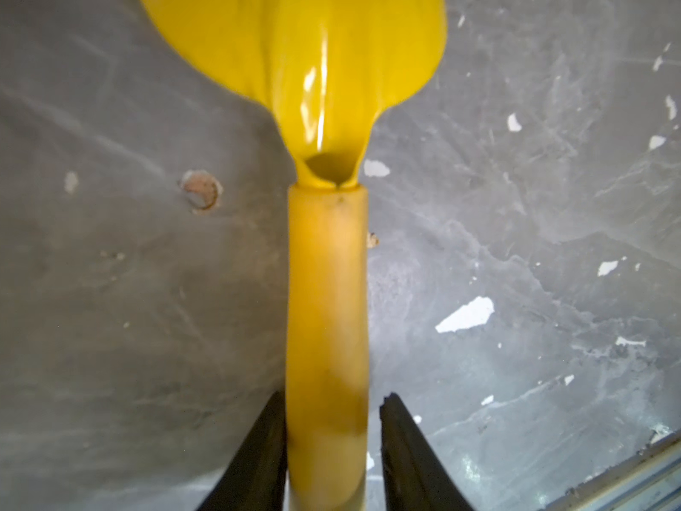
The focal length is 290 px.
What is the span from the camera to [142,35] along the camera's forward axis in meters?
0.063

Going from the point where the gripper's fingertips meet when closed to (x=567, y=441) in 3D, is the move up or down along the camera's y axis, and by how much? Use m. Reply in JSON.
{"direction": "down", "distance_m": 0.047}

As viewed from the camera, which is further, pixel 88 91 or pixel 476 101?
pixel 476 101

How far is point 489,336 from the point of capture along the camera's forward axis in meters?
0.123

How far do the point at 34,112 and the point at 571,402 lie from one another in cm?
23.4

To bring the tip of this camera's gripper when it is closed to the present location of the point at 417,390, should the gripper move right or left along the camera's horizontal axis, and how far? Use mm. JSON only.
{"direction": "right", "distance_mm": 35}

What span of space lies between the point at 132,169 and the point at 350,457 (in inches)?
3.54

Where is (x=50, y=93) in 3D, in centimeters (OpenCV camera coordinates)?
(-6.5, -3.4, 6.0)

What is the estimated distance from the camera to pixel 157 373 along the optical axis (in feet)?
0.270

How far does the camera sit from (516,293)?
0.122m

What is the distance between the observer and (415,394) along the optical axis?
0.385ft

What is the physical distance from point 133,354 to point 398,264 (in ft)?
0.279

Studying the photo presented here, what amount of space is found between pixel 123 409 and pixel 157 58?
0.090 metres

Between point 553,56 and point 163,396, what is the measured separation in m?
0.166

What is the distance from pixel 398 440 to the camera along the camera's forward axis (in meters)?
0.075

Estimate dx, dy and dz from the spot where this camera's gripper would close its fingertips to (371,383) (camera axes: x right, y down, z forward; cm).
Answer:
(1.6, -0.3, 1.2)

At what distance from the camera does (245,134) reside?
0.075 metres

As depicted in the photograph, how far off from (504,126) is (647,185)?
88 mm

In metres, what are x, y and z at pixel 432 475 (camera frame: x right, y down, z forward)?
(0.020, 0.045, 0.064)

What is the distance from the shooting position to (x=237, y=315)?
0.086 meters

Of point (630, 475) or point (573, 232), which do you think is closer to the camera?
point (573, 232)

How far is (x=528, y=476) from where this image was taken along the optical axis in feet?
0.517

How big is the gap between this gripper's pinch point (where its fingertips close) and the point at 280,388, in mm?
17

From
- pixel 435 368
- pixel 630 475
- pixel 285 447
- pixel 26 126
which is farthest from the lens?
pixel 630 475

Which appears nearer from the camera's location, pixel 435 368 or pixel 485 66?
pixel 485 66

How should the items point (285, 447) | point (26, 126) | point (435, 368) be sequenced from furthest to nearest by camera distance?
point (435, 368), point (285, 447), point (26, 126)

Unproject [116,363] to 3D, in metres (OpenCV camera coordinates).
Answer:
(-0.063, 0.028, 0.078)
